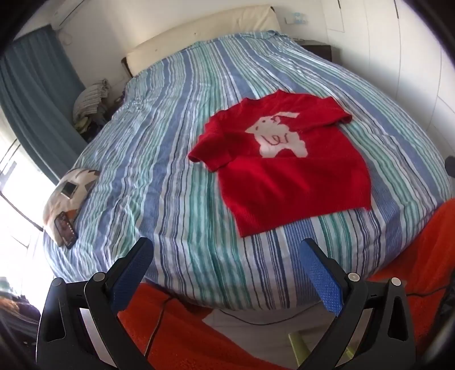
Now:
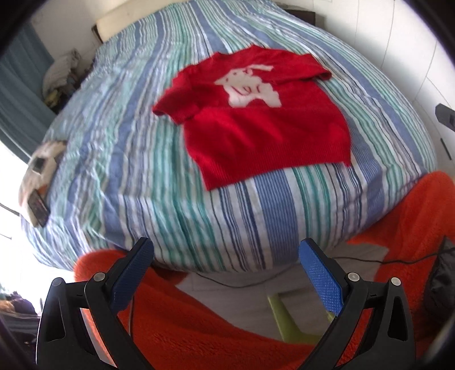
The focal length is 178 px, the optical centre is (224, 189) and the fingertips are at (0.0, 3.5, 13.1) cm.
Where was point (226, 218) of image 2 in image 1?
[257, 262]
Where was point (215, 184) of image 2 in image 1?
[248, 232]
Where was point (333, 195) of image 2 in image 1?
[354, 239]
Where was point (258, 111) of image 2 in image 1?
[287, 161]
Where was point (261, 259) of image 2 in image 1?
[286, 299]
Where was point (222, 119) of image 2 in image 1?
[254, 169]
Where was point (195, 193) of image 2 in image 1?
[229, 239]
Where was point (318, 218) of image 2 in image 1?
[340, 260]
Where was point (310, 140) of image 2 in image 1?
[335, 189]
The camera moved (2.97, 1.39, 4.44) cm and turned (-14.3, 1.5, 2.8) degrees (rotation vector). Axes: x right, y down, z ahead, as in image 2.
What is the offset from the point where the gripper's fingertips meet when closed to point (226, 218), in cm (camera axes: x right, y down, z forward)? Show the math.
In image 1: (257, 262)
Lens distortion: too large to triangulate
Estimated depth ≈ 27.0 cm
Right of the camera = (x - centre x) * depth / focal length = (226 - 224) * 27.0 / 178 = 0.3 cm
Down from the camera = (y - centre y) * depth / focal length = (218 - 189) * 27.0 / 178 = 4.4 cm
Offset = (right, down, depth) - fingertips = (0.3, 4.4, 27.0) - (0.0, 3.5, 13.1) = (0.3, 0.9, 13.9) cm
If I closed now, would that point be between the fingertips? no
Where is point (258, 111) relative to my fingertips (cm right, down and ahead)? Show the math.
In image 1: (287, 161)
Lens distortion: too large to triangulate
Estimated depth ≈ 31.3 cm
Right of the camera ≈ 6.5 cm
Down from the camera ≈ -15.0 cm
Offset = (right, down, depth) - fingertips = (6.5, -15.0, 31.3) - (0.0, 3.5, 13.1) = (6.5, -18.5, 18.2) cm
If I closed now, would that point be between the fingertips? no
